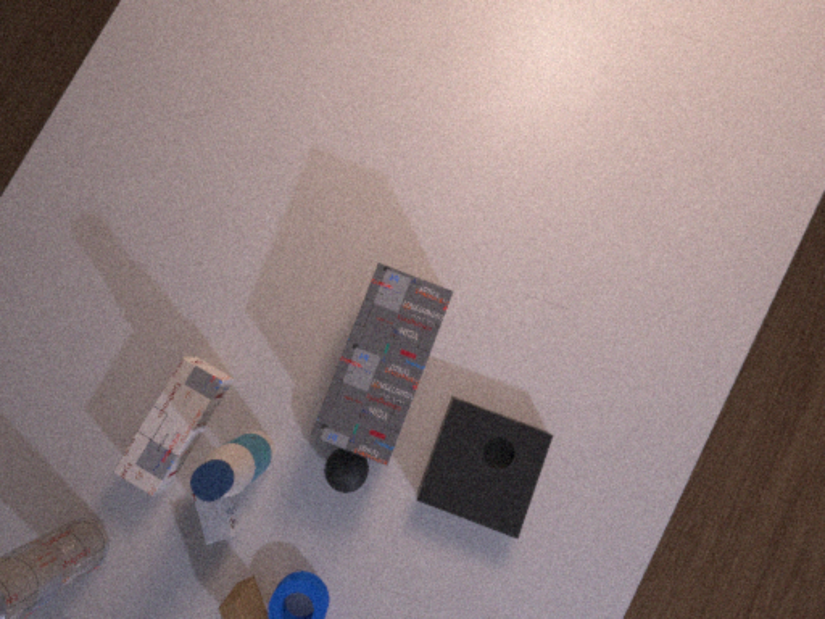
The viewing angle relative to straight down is 5 degrees.
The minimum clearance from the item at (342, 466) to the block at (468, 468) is 52 millimeters.
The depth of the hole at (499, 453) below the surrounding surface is 15 millimeters.
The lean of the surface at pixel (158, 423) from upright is 90 degrees.
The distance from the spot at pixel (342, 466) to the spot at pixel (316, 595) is 130 millimeters.
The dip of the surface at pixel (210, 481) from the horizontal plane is 0 degrees.
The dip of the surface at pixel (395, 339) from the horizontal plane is 0 degrees.
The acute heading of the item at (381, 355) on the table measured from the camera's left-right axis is 69 degrees.
